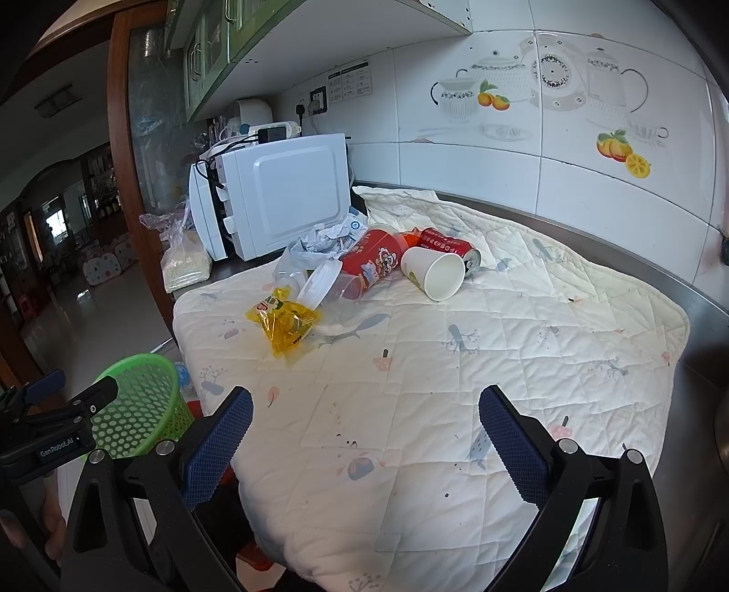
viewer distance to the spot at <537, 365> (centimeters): 28.2
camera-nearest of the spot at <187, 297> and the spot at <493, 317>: spot at <493, 317>
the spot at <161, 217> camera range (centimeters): 84.7
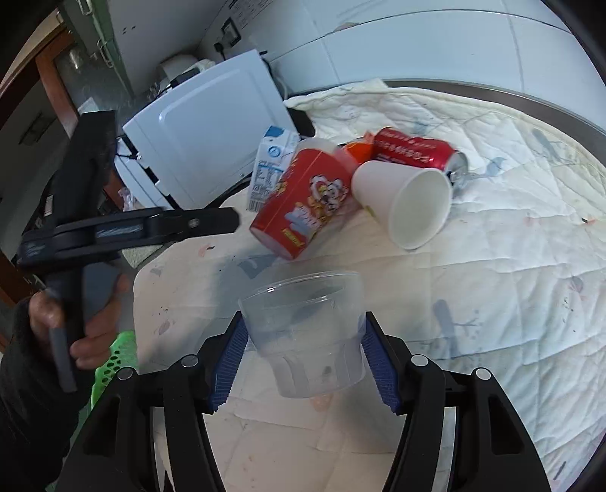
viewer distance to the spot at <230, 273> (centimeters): 27.3
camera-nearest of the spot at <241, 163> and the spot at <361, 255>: spot at <361, 255>
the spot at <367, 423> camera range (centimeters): 12.0
